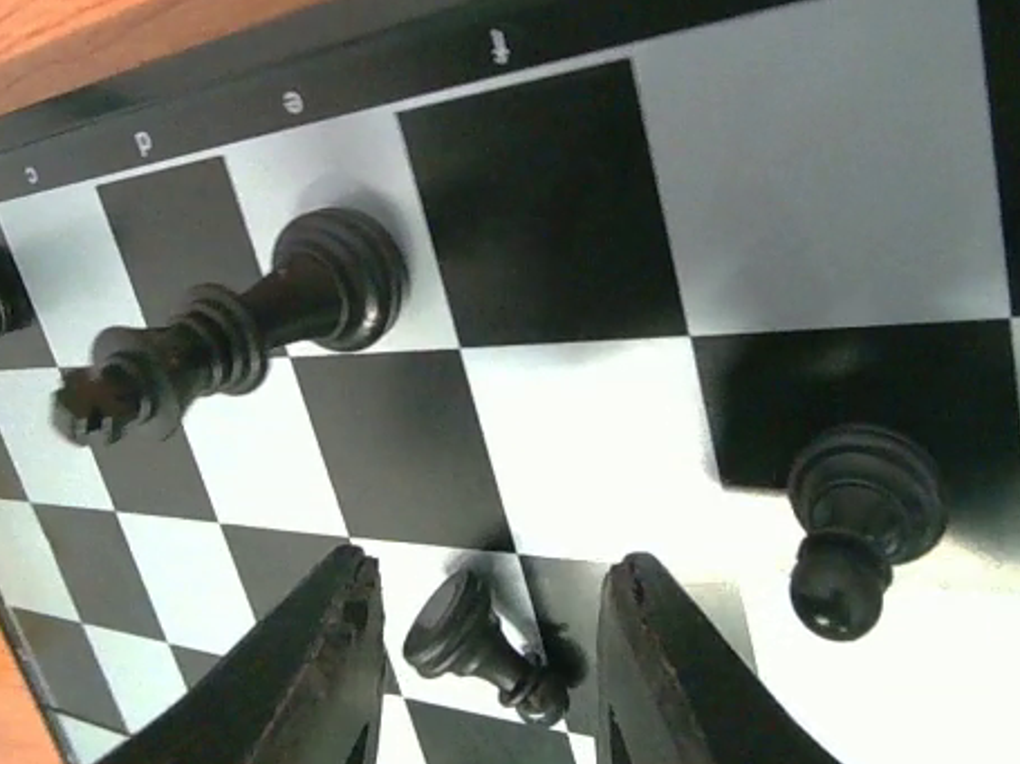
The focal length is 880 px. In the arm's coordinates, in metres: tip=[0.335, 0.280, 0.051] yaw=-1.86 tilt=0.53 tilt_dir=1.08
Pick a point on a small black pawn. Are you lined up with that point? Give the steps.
Small black pawn: pixel (456, 637)
Where the gripper would land: (587, 483)
Error right in the image ≈ -0.014 m
Error up in the image ≈ -0.025 m
Image right, in the arm's axes = (cos(yaw), sin(yaw)) = (cos(-1.86), sin(-1.86)) = (-0.285, -0.958)
Image up, in the arm's axes = (-sin(yaw), cos(yaw)) = (0.958, -0.285)
Move = error right · image right + error up · image up = -0.014 · (-0.285, -0.958) + (-0.025) · (0.958, -0.285) = (-0.020, 0.021) m
Goal = tip + move = (0.335, 0.280) + (-0.020, 0.021) = (0.315, 0.301) m
Distance to move = √((-0.020)² + 0.021²) = 0.029 m
Lined up (within 0.02 m)? 0.029 ≥ 0.02, so no
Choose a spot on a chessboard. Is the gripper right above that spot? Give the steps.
Chessboard: pixel (805, 169)
Where the gripper would land: (587, 483)
Error right in the image ≈ 0.023 m
Error up in the image ≈ 0.043 m
Image right, in the arm's axes = (cos(yaw), sin(yaw)) = (cos(-1.86), sin(-1.86)) = (-0.285, -0.958)
Image up, in the arm's axes = (-sin(yaw), cos(yaw)) = (0.958, -0.285)
Move = error right · image right + error up · image up = 0.023 · (-0.285, -0.958) + 0.043 · (0.958, -0.285) = (0.035, -0.034) m
Goal = tip + move = (0.335, 0.280) + (0.035, -0.034) = (0.370, 0.246) m
Distance to move = √(0.035² + (-0.034)²) = 0.049 m
Lined up (within 0.02 m)? 0.049 ≥ 0.02, so no
